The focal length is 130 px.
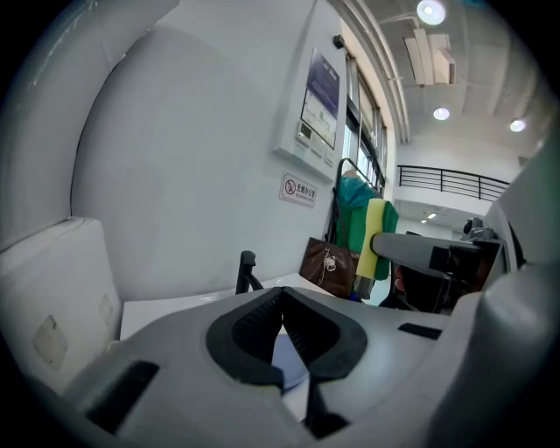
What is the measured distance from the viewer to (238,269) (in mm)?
474

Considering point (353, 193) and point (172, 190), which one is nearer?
point (172, 190)

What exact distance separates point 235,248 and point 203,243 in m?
0.117

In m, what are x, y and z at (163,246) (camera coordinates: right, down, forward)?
(-0.326, 0.066, 0.296)

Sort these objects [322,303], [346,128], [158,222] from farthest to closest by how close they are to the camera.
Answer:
[346,128] → [158,222] → [322,303]

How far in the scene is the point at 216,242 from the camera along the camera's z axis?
0.406 m

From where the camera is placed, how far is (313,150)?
0.564 m

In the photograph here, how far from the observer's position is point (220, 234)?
0.412 metres

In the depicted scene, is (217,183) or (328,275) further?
(328,275)

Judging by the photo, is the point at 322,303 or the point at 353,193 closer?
the point at 322,303

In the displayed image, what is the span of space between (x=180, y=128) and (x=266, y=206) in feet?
1.267

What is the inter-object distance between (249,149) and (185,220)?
12.31 inches

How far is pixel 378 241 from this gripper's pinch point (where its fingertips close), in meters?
0.100

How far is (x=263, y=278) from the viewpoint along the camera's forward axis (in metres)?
0.565

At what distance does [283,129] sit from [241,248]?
1.575 ft

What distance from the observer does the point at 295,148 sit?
1.626 feet

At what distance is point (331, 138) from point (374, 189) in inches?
17.95

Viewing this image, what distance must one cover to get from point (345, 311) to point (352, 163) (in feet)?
3.427

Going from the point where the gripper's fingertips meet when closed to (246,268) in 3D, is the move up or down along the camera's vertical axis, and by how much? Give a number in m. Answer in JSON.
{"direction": "down", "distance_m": 0.080}

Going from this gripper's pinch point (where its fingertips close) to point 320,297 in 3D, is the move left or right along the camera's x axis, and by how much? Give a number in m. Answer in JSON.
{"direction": "right", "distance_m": 0.021}

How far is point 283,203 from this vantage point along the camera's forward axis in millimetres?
567

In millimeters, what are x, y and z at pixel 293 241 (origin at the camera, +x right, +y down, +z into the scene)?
(67, 92, 654)

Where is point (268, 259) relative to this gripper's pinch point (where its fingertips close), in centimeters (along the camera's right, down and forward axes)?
(-6.0, 10.8, 45.5)

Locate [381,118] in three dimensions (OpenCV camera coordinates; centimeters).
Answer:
(335.1, -346.8, 306.2)

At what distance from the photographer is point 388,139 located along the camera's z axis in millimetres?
3476

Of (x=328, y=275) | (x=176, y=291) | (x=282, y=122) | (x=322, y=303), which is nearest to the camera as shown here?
(x=322, y=303)

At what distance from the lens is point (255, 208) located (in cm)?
48.5
